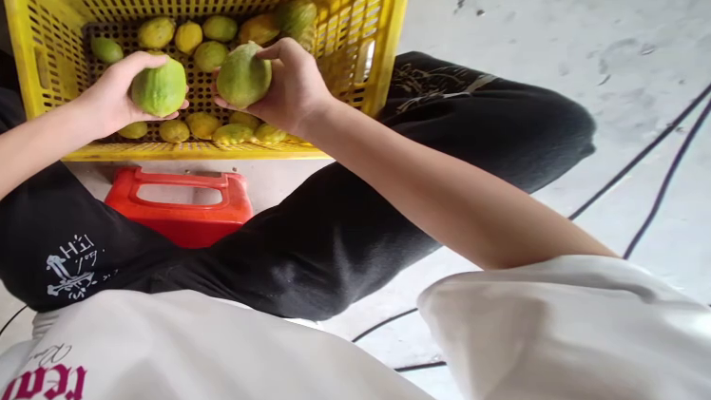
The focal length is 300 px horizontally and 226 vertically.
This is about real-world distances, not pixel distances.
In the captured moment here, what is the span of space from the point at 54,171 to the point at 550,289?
1.292 ft

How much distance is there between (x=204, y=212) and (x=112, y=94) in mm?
290

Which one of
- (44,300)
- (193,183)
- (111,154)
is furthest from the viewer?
(193,183)

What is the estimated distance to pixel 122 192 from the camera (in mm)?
421

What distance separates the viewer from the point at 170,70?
23.5 centimetres

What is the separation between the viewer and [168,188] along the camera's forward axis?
1.987 feet

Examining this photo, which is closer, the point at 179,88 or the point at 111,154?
the point at 179,88

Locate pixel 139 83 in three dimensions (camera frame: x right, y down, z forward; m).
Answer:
(-0.179, -0.150, 0.225)

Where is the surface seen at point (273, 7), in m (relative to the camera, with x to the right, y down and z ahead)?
(-0.115, -0.437, 0.506)

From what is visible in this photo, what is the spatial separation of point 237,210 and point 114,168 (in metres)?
0.36

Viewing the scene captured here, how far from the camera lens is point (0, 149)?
0.419ft

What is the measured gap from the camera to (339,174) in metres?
0.35

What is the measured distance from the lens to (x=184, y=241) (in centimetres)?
36.6

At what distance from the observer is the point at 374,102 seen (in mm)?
467

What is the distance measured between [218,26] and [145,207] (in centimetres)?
45.3

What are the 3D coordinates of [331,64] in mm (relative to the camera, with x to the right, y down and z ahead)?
(-30, -301, 552)

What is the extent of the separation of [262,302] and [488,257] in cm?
19.3

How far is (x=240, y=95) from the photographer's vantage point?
0.28m

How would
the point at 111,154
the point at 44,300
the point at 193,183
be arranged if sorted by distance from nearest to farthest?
the point at 44,300 → the point at 111,154 → the point at 193,183

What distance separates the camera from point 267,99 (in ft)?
0.99

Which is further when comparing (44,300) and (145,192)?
(145,192)

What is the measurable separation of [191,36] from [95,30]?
198mm
